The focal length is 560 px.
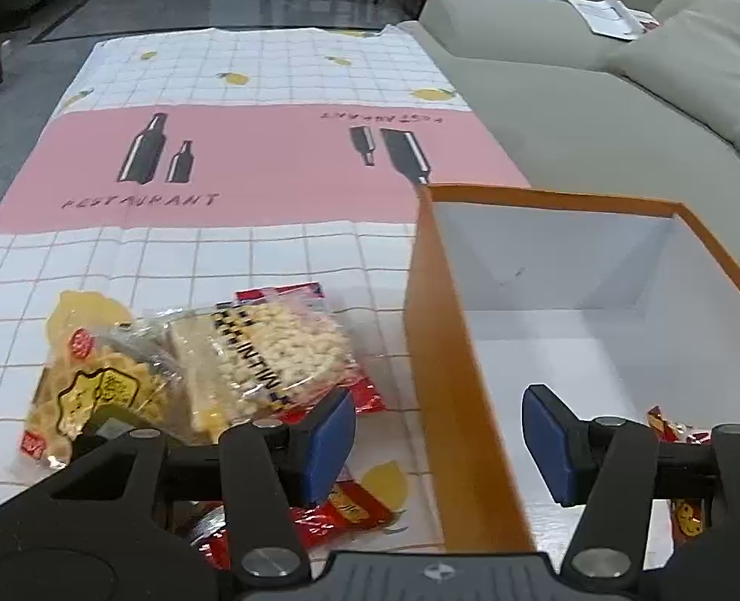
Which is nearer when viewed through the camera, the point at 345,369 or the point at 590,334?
the point at 345,369

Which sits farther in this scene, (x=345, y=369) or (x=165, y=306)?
(x=165, y=306)

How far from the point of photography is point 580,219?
36.2 centimetres

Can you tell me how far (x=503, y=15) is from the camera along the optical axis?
1.00m

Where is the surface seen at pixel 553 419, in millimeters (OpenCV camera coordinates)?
(39, 26, 115)

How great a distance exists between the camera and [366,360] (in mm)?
369

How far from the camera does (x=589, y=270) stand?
1.290 feet

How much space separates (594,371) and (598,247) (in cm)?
8.9

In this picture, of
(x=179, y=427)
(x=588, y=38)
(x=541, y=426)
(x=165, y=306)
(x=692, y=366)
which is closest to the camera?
(x=541, y=426)

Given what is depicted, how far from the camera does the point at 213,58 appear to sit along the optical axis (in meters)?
0.80

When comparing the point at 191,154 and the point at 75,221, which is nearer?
the point at 75,221

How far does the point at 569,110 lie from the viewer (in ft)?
2.50

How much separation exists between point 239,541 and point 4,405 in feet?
1.07

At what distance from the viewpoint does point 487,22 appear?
0.98m

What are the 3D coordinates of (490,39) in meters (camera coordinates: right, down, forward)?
(0.222, -0.498, 0.977)

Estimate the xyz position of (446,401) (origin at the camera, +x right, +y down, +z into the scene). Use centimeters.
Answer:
(3.7, 5.0, 27.5)

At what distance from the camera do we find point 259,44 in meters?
0.87

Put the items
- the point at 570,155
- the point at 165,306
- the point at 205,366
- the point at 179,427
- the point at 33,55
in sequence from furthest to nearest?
the point at 33,55, the point at 570,155, the point at 165,306, the point at 205,366, the point at 179,427

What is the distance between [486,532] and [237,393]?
0.14m

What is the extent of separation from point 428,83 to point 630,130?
0.31 meters

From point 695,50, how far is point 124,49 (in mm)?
993

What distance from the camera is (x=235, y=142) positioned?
586 millimetres

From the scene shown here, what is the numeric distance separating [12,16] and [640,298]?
2973mm
